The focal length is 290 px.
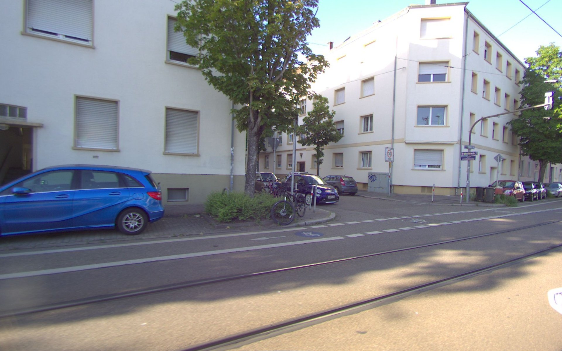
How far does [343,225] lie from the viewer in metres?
7.96

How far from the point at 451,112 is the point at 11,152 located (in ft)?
84.6

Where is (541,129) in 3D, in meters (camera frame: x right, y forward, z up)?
(23.26, 25.90, 4.17)

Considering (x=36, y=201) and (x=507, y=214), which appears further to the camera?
(x=507, y=214)

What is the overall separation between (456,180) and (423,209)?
1300cm

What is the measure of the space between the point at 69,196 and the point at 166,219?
97.9 inches

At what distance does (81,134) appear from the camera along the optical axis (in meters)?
9.39

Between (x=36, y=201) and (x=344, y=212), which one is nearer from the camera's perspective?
(x=36, y=201)

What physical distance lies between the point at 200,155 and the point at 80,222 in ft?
17.2

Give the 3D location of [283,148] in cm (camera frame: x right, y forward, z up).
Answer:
(2, 3893, 376)

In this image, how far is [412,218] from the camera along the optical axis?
9637 mm

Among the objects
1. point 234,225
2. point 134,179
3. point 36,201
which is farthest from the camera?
point 234,225

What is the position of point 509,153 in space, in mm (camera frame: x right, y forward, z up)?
(24739, 31483, 2560)

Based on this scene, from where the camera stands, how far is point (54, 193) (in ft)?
20.0

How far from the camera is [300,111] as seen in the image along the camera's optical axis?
9.03m

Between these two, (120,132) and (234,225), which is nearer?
(234,225)

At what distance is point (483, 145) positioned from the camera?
2612 cm

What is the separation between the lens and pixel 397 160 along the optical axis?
22972mm

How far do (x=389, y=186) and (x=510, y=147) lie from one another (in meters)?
18.3

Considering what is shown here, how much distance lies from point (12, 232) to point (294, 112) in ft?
24.6

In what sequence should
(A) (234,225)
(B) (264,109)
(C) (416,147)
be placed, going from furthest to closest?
(C) (416,147) → (B) (264,109) → (A) (234,225)

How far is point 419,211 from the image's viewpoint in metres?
11.6

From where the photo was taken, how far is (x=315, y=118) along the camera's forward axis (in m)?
27.7
